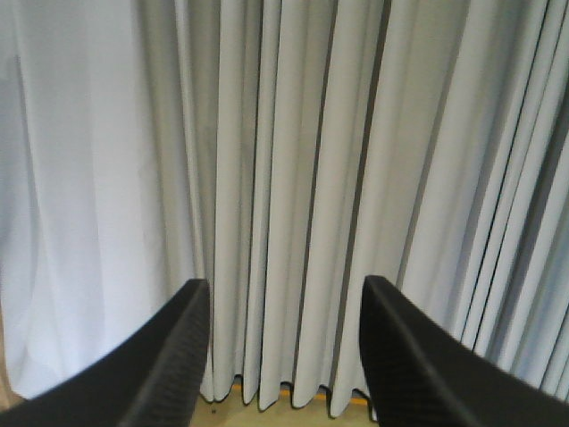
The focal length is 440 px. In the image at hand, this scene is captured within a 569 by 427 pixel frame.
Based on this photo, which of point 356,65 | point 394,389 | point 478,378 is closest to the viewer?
point 478,378

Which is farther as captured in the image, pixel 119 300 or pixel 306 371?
pixel 306 371

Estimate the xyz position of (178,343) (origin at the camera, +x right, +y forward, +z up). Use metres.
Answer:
(-0.021, 0.088, -0.025)

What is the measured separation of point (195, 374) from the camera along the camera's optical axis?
0.10 m

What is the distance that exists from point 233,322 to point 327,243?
37.4cm

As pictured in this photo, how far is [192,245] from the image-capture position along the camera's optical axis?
3.733ft

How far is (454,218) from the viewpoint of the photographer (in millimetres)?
1078

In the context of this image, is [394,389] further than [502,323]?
No

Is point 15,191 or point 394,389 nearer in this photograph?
point 394,389

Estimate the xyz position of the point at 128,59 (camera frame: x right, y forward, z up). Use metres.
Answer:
(-0.317, 0.892, 0.314)

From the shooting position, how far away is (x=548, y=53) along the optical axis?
87.5 cm

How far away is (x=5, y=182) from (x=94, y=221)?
232 millimetres

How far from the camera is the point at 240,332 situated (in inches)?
50.92

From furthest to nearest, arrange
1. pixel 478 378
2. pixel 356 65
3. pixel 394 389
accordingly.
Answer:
1. pixel 356 65
2. pixel 394 389
3. pixel 478 378

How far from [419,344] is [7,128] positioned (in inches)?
45.03

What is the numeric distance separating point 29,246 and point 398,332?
1.19 metres

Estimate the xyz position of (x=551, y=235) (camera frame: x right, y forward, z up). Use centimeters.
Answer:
(63.5, 105.7, -5.2)

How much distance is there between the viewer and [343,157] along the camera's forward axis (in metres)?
1.00

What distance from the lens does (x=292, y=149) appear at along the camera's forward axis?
100.0cm

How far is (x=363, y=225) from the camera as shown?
1.06m

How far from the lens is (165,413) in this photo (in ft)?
0.26

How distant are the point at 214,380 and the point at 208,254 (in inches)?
16.52

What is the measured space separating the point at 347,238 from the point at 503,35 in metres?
0.57
